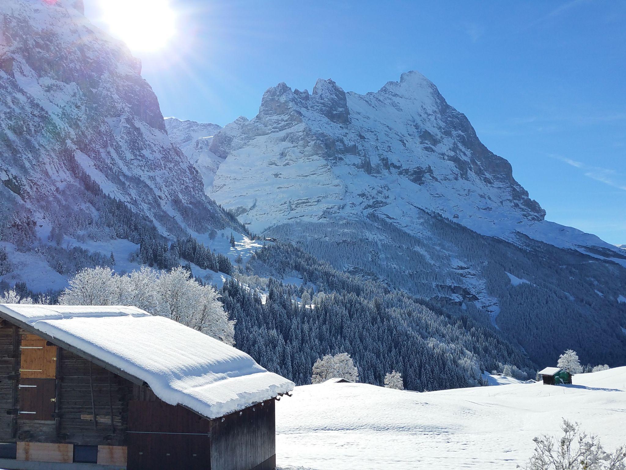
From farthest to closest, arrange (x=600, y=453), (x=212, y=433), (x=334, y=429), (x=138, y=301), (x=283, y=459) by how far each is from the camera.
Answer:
(x=138, y=301)
(x=334, y=429)
(x=283, y=459)
(x=212, y=433)
(x=600, y=453)

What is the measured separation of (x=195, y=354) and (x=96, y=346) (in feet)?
12.5

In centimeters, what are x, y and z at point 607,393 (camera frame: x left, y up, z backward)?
(-3178, -1705, -5184)

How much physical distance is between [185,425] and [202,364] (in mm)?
2242

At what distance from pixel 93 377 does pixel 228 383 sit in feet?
15.7

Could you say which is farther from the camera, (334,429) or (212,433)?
(334,429)

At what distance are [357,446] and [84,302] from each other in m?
38.0

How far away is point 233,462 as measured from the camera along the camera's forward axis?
56.4ft

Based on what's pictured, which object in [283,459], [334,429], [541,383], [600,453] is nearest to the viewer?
[600,453]

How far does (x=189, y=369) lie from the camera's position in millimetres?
16625

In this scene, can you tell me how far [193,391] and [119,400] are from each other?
3.64m

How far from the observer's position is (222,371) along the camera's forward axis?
18656 mm

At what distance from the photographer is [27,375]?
58.4 feet

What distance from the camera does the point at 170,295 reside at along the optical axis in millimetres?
57094

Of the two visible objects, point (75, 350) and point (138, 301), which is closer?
point (75, 350)

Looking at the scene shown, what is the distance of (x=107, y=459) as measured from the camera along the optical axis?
55.3 feet

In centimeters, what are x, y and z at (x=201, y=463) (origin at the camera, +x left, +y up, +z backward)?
(367, -751, -1580)

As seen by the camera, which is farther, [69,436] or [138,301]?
[138,301]

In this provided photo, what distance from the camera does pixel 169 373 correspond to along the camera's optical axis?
51.1 ft

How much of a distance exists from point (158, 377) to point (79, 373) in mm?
4282

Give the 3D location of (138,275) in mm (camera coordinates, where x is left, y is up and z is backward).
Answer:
(22393, -5231, -61656)

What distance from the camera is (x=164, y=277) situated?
61.7m

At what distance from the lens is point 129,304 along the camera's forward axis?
5272cm
